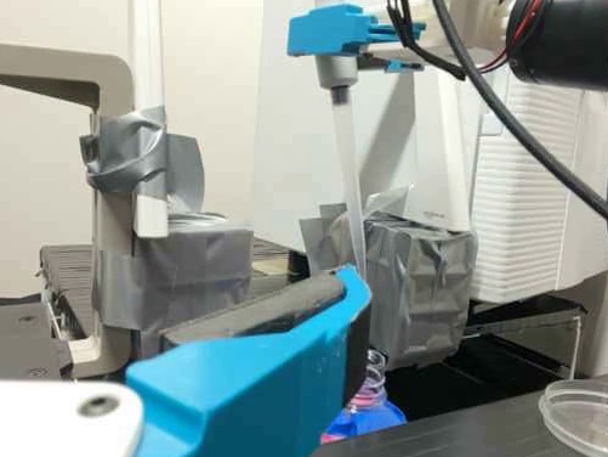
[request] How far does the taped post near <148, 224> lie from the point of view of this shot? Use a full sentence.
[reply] The distance between the lens and the taped post near <148, 224> is 0.36 metres.
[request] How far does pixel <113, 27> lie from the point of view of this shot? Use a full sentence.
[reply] The distance between the lens and pixel <113, 27> is 1.03 metres.
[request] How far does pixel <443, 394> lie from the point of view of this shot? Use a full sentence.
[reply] The distance between the lens and pixel <443, 394> is 0.81 metres.
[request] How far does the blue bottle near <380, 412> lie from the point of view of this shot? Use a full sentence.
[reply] The distance between the lens and the blue bottle near <380, 412> is 0.38 metres.
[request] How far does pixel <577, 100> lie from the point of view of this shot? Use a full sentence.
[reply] The distance between the lens and pixel <577, 100> is 0.56 metres.
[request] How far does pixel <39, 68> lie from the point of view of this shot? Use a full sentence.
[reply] The distance between the lens and pixel <39, 68> is 0.34 metres.
